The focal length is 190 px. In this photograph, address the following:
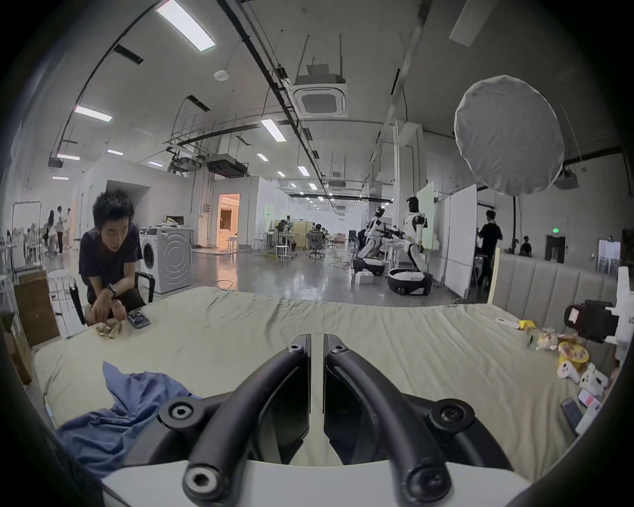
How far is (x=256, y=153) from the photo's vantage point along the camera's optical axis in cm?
690.0

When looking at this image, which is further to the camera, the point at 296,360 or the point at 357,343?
the point at 357,343

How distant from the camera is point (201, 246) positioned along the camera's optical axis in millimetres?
6496

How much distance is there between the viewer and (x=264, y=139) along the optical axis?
6191 mm

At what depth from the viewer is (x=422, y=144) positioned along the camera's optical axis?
16.960 ft

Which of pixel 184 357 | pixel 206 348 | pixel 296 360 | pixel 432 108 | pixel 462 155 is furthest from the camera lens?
pixel 432 108

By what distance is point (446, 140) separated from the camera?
5.181 m

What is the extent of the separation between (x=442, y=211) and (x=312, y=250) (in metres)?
4.401

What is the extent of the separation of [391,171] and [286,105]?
4754mm

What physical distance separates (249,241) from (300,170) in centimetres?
364.7

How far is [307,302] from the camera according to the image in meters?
0.996

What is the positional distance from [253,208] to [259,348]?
22.695 feet

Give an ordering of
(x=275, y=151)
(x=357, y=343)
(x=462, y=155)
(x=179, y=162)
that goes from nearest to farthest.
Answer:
(x=357, y=343)
(x=462, y=155)
(x=179, y=162)
(x=275, y=151)

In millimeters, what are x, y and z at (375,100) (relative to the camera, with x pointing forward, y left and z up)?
(4097, -1680, 4453)

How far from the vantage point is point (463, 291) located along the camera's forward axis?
2.295 meters

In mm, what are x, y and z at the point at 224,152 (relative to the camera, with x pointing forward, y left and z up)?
(6037, 3578, 3921)

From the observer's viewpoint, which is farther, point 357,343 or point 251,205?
point 251,205

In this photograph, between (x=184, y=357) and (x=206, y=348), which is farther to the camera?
(x=206, y=348)

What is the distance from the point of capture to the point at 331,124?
576.0 centimetres

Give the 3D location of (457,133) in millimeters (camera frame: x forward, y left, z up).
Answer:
(834, -923, 797)

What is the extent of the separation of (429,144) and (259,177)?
6688 millimetres

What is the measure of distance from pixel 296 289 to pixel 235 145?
251.57 inches

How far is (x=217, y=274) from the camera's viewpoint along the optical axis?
3.367 m
